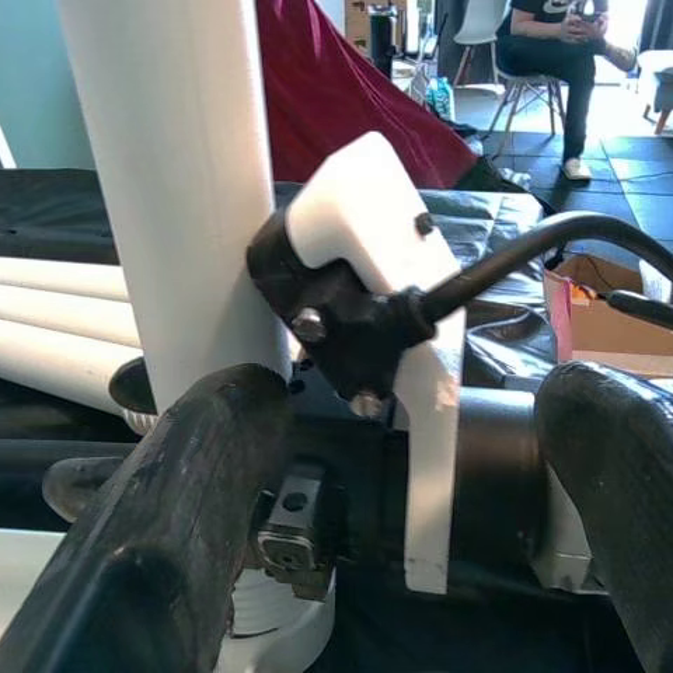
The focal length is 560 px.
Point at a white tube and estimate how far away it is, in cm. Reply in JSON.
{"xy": [167, 70], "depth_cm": 10.1}
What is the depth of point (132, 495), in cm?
6.2
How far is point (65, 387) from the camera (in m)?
0.310
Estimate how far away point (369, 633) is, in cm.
21.8
